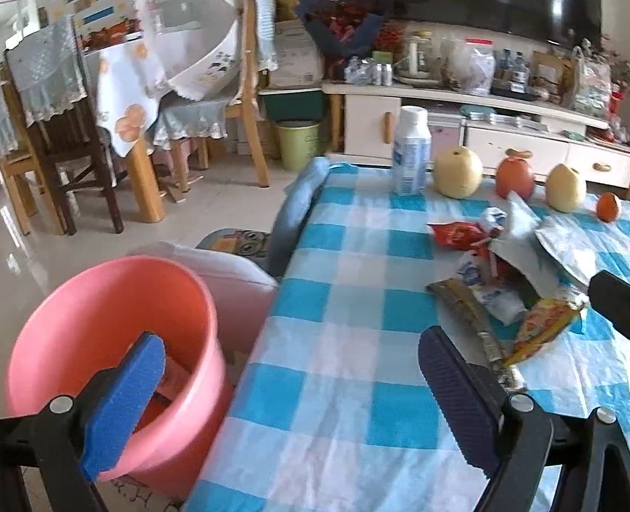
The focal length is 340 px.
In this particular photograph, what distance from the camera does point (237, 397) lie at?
0.254 meters

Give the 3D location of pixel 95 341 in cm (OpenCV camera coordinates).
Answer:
(-24.4, 9.9, 31.5)

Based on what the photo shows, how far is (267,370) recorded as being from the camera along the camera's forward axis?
27.7cm

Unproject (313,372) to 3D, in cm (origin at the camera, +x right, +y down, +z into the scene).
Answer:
(0.0, 9.8, 27.4)

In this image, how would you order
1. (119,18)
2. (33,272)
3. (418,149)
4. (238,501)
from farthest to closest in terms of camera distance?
(119,18), (33,272), (418,149), (238,501)

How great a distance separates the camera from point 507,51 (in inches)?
50.40

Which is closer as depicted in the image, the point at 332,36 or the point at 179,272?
the point at 179,272

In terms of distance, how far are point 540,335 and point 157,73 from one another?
4.230ft

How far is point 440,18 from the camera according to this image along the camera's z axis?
1261 millimetres

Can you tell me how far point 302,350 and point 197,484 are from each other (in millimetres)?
147

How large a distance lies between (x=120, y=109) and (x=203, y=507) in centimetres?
127.4

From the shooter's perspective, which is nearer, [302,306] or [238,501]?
[238,501]

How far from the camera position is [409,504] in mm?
179

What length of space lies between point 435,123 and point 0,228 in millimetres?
2593

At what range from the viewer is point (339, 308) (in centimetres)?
33.2

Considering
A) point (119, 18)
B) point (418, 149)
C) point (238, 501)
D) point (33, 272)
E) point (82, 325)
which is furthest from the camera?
point (119, 18)

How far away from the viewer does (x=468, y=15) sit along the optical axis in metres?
1.217

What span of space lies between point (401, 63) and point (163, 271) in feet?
4.676

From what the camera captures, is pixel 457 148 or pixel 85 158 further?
pixel 85 158

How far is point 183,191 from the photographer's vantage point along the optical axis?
5.116 feet

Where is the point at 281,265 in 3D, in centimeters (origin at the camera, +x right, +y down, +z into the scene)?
(-4.9, 1.3, 48.7)

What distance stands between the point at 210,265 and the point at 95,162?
44.80 inches

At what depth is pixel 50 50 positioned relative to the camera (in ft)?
2.439
